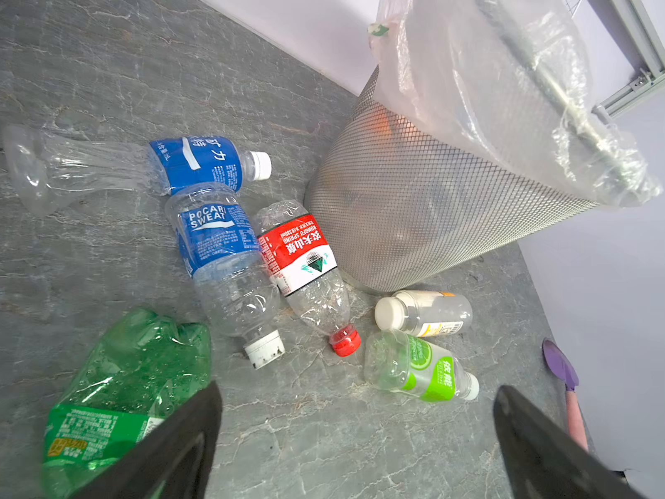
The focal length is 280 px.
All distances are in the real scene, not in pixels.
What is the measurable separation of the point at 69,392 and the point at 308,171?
334 mm

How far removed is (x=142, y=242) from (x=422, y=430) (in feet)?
1.200

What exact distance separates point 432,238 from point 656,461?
0.702 metres

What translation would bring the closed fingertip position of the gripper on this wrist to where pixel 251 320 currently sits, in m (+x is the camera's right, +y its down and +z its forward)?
(-0.074, 0.007, 0.152)

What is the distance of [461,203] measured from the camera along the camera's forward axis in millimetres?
225

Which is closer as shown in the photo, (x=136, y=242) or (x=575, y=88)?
(x=575, y=88)

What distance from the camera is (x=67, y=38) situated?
0.318 metres

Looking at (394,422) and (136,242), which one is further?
(394,422)

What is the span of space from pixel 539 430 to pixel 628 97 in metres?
0.939

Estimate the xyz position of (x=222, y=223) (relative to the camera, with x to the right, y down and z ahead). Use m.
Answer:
(-0.096, -0.021, 0.254)

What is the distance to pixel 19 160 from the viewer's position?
19.9 cm

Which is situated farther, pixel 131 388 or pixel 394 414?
pixel 394 414

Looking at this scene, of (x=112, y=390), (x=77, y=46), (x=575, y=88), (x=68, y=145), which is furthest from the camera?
(x=77, y=46)

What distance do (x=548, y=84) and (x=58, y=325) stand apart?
0.355m

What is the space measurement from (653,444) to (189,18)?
1.084 m

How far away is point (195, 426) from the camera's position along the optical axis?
84mm

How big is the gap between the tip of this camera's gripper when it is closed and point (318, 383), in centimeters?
22.4

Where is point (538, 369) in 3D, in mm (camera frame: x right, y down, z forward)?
(407, 222, 531)

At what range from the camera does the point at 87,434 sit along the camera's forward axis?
0.188 m

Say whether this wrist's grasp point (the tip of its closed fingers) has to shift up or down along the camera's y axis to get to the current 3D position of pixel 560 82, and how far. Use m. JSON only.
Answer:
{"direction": "up", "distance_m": 0.130}

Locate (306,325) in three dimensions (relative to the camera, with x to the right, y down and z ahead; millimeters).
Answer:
(-28, 81, 322)

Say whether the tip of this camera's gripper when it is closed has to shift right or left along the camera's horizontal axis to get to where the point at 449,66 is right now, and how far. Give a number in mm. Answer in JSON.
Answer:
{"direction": "right", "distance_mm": 65}

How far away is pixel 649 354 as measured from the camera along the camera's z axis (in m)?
0.533

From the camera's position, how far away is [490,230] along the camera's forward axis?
238 millimetres

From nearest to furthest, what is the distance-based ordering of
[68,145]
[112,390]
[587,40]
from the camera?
[112,390] → [68,145] → [587,40]

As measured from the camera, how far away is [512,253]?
27.16 inches

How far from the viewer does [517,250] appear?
715 millimetres
